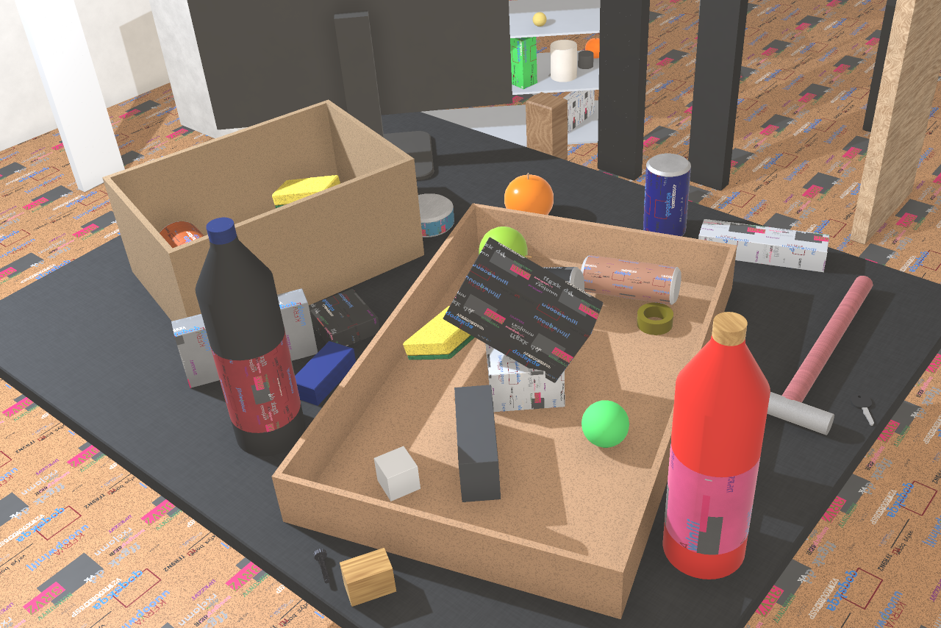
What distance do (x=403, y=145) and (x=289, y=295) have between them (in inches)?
22.59

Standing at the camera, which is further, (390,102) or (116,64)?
(116,64)

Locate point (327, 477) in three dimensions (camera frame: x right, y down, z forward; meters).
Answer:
(-0.171, 0.196, 1.232)

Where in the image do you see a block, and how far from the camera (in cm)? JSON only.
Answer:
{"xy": [476, 444], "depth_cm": 117.2}

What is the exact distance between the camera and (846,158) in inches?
124.98

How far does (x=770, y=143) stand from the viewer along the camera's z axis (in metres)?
3.280

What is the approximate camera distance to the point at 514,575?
1077 millimetres

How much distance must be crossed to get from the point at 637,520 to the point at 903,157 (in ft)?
6.903

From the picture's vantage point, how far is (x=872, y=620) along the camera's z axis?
6.127ft

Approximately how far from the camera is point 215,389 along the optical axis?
137.8cm

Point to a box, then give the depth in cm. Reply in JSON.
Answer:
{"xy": [523, 310], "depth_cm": 121.9}

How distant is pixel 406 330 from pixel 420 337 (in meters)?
0.094

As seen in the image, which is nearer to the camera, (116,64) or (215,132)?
(215,132)

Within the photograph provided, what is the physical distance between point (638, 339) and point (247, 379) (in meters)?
0.533

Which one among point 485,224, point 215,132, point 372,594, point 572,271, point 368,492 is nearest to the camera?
point 372,594

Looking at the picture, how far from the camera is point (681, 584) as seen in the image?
3.549ft

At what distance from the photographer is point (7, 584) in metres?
2.054

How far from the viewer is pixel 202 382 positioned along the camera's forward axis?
138.3cm

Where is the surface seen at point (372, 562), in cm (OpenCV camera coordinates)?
(-10.3, 26.1, 108.3)
